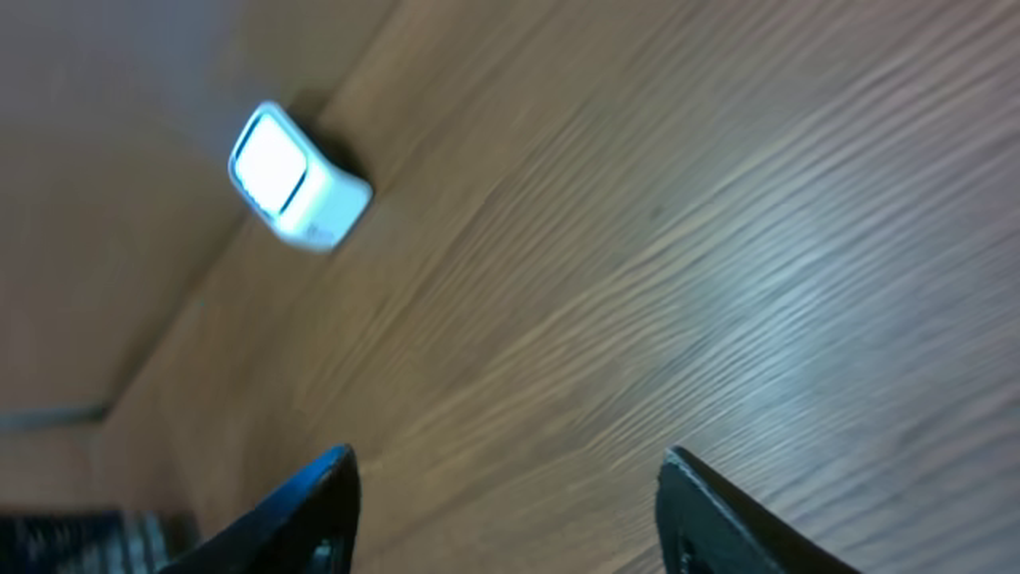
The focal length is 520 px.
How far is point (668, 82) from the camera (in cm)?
34.9
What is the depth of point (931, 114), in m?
0.263
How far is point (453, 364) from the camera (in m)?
0.442
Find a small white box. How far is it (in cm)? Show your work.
Pixel: (303, 193)
Endpoints: (239, 137), (347, 231)
Size in the image = √((347 - 239)² + (231 - 137)²) = 143 px
True size ≈ 13.9 cm
Distance = focal length × true size / size in the image = 520 × 13.9 / 143 = 50.5 cm
